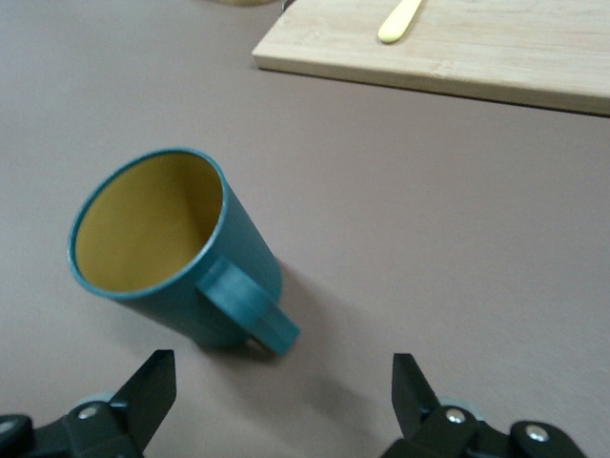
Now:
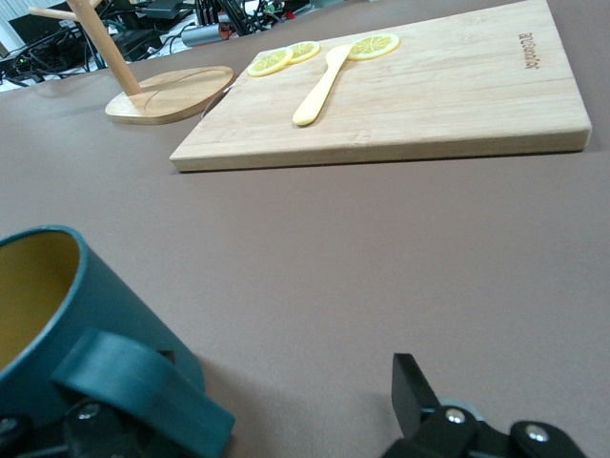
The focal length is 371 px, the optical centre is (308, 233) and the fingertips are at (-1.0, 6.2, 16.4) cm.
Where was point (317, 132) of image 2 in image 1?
[400, 53]
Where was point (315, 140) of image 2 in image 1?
[397, 62]
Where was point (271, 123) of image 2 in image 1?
[354, 32]
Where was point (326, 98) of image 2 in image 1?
[415, 13]
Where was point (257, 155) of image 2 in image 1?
[339, 67]
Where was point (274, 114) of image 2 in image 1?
[358, 22]
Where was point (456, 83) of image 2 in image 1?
[554, 20]
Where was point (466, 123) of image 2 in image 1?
[550, 73]
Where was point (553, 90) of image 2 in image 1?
out of view
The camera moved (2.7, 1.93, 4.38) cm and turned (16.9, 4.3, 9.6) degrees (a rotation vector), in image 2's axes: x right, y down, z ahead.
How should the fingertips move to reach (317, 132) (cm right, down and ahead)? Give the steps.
In image 1: (400, 53)
Lens distortion: small
With the camera's turn undone = (400, 53) rotated by (-16.9, -4.3, -9.6) degrees = (345, 166)
Parallax in y = 166 − 132 = 34 px
Pixels from centre = 166 − 233 = -67 px
Depth = (focal length × move down − pixels from centre × move ahead) / parallax = (371 × 1.93 − (-67) × 4.38) / 34 = (716.03 − (-293.46)) / 34 = 1009.49 / 34 = 29.7 cm
Right of the camera = (x − centre x) × depth / focal length = (317 − 308) × 29.7 / 371 = 0.7 cm
Down from the camera = (y − centre y) × depth / focal length = (132 − 233) × 29.7 / 371 = -8.1 cm
Offset = (right, down, depth) − fingertips = (0.7, -8.1, 29.7) − (-1.0, 6.2, 16.4) = (1.7, -14.3, 13.3) cm
Between the fingers? no
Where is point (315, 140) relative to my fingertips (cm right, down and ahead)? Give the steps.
In image 1: (397, 62)
Lens distortion: small
With the camera's turn undone = (397, 62) rotated by (-16.9, -4.3, -9.6) degrees = (344, 174)
Parallax in y = 174 − 140 = 34 px
Pixels from centre = 174 − 233 = -59 px
Depth = (focal length × move down − pixels from centre × move ahead) / parallax = (371 × 1.93 − (-59) × 4.38) / 34 = (716.03 − (-258.42)) / 34 = 974.45 / 34 = 28.7 cm
Right of the camera = (x − centre x) × depth / focal length = (315 − 308) × 28.7 / 371 = 0.5 cm
Down from the camera = (y − centre y) × depth / focal length = (140 − 233) × 28.7 / 371 = -7.2 cm
Offset = (right, down, depth) − fingertips = (0.5, -7.2, 28.7) − (-1.0, 6.2, 16.4) = (1.5, -13.4, 12.3) cm
Between the fingers? no
